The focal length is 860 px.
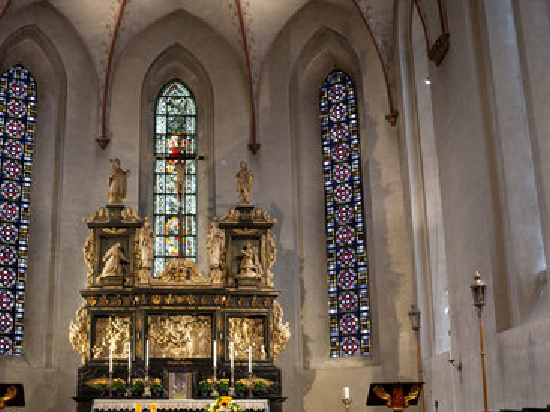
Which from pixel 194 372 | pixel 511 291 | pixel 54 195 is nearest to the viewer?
pixel 511 291

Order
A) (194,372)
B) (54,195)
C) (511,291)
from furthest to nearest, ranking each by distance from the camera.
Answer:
(54,195), (194,372), (511,291)

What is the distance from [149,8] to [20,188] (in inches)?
225

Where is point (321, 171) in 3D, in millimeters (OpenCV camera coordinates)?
(1127, -844, 21234)

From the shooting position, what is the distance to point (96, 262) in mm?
17874

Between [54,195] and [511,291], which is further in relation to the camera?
[54,195]

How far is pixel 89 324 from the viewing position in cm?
1728

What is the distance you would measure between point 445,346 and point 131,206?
26.2ft

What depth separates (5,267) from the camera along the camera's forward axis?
19.3 metres

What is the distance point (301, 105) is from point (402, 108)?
300 centimetres

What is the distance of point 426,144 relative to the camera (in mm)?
18783

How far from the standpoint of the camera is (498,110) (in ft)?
47.9

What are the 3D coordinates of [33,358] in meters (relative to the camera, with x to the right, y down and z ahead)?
(-5.40, 3.43, 18.95)

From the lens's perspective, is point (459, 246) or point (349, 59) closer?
point (459, 246)

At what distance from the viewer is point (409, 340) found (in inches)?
741

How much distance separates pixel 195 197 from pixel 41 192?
3.76 meters

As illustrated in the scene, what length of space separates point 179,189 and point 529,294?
29.9ft

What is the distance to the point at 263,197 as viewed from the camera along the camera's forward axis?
2089cm

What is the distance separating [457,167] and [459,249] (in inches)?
59.6

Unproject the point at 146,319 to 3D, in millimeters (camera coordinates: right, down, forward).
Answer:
(-2616, 2315, 17362)

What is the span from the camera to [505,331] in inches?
548

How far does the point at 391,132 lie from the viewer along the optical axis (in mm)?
20242
